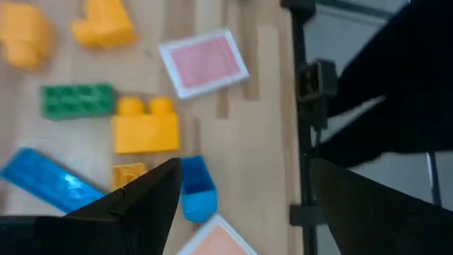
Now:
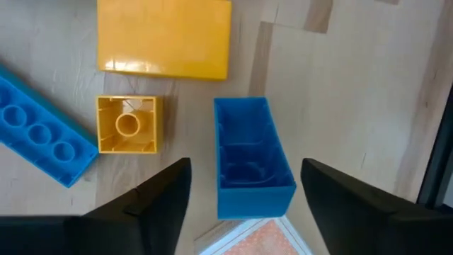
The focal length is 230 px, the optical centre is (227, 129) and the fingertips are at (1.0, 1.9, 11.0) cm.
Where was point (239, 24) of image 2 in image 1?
[183, 119]
